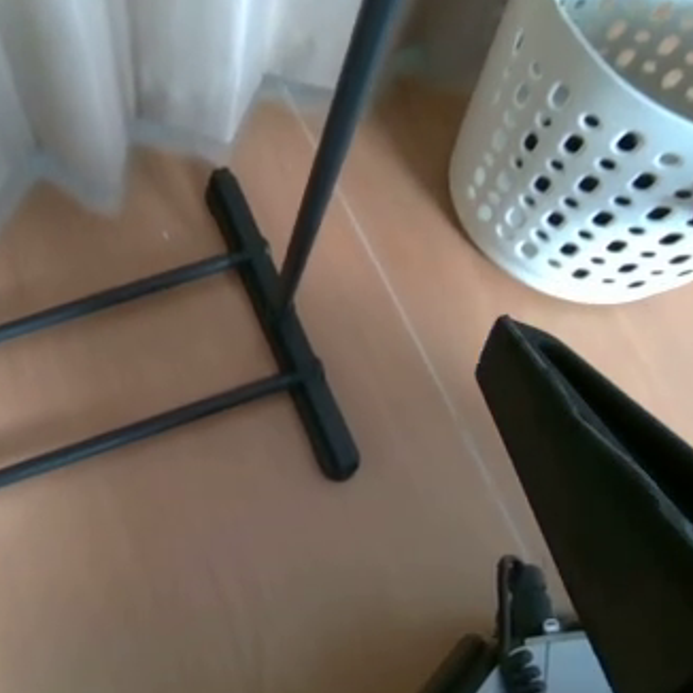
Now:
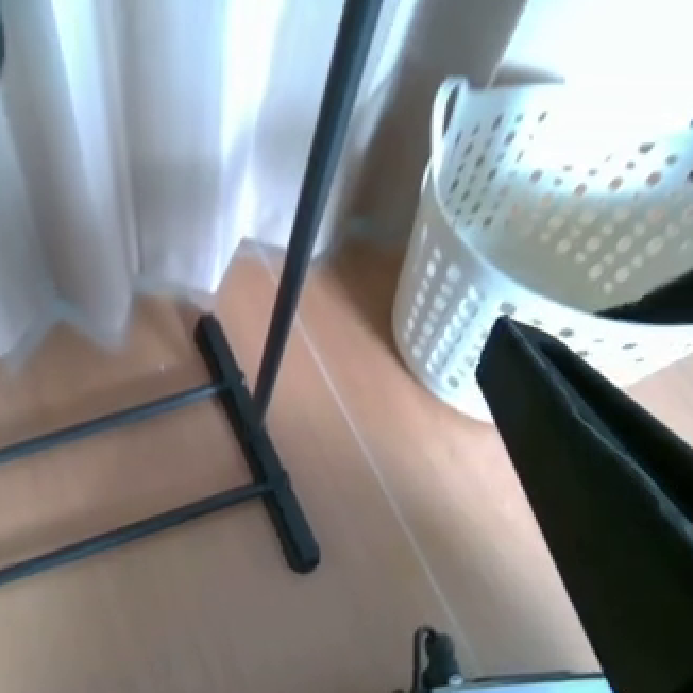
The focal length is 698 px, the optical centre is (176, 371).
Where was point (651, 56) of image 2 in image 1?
out of view
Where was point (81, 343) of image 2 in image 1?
[68, 205]
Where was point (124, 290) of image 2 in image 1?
[118, 140]
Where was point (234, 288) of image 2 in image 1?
[254, 136]
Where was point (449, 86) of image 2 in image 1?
out of view
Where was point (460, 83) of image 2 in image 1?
out of view
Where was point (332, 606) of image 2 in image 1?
[373, 520]
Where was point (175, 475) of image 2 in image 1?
[183, 364]
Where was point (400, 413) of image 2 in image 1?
[458, 289]
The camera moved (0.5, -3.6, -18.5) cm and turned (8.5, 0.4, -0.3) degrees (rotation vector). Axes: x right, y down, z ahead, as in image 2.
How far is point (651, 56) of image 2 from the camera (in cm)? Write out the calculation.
Match in image 1: out of view, so can't triangulate
Depth by eye ≈ 106.9 cm
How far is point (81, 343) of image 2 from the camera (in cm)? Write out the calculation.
Match in image 1: (68, 205)
Lens distortion: small
With the camera's turn undone = (68, 205) rotated by (-8.5, -0.4, 0.3) degrees = (66, 311)
Shift in y = 311 - 343 = -32 px
Pixels from centre = 311 - 371 = -60 px
Depth = (focal length × move down - pixels from centre × move ahead) / shift = (698 × (-3.6) - (-60) × (-18.5)) / (-32) = (-2512.8 - 1110) / (-32) = -3622.8 / (-32) = 113.2 cm
